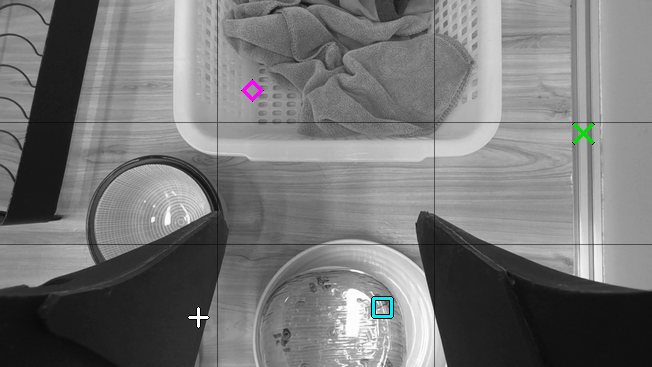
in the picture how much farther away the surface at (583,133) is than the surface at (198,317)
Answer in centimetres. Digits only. 25.0
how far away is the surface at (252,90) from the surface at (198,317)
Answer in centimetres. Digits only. 29.0
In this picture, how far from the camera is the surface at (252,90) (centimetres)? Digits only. 36.3
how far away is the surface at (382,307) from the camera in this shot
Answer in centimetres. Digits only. 34.6
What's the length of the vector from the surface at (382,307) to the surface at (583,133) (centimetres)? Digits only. 29.8
